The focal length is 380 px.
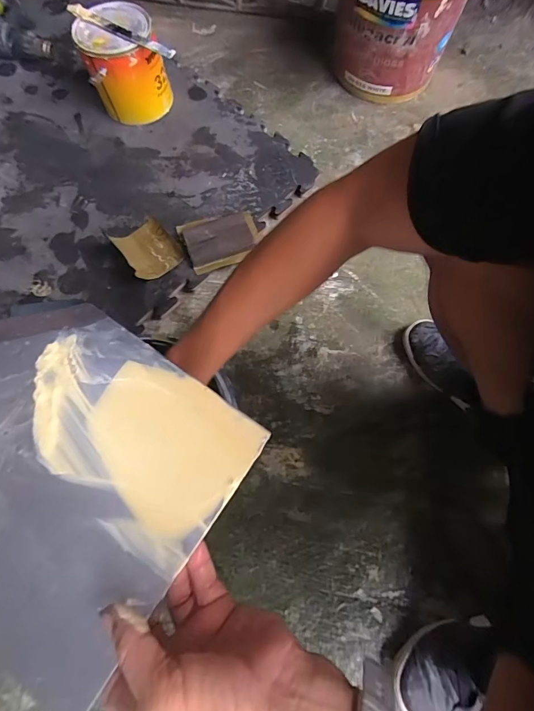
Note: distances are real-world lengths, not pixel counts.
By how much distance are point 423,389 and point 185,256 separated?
0.515m

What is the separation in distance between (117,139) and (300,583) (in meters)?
0.938

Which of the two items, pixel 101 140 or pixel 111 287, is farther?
pixel 101 140

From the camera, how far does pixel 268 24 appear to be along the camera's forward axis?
946 millimetres

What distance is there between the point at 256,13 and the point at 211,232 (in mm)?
736

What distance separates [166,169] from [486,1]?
1046 millimetres

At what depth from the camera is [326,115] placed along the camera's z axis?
2.833 feet

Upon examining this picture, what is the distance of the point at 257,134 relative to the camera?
0.814 m

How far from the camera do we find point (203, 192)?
2.547 feet

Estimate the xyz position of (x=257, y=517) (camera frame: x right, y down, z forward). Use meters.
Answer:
(-0.014, 0.250, 0.649)

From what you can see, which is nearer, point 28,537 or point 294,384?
point 28,537

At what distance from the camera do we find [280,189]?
785mm

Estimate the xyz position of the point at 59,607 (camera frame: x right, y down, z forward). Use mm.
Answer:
(-140, 167, 291)

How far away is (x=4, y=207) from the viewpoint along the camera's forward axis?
78.1 cm

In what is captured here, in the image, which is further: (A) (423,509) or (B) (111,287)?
(B) (111,287)

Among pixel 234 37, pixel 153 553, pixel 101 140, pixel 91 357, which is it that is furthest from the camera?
pixel 234 37

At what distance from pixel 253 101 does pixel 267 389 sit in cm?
70.5

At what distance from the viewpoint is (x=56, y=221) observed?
2.525 feet

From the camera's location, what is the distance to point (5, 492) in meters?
0.308

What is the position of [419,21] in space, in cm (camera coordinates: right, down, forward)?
(30.1, -66.2, 65.9)

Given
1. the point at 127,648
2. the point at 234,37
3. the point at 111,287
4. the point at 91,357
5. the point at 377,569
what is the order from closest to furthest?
the point at 127,648 → the point at 91,357 → the point at 377,569 → the point at 111,287 → the point at 234,37

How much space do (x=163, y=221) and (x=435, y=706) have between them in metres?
0.873

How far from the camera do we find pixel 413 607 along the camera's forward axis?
61.9 cm
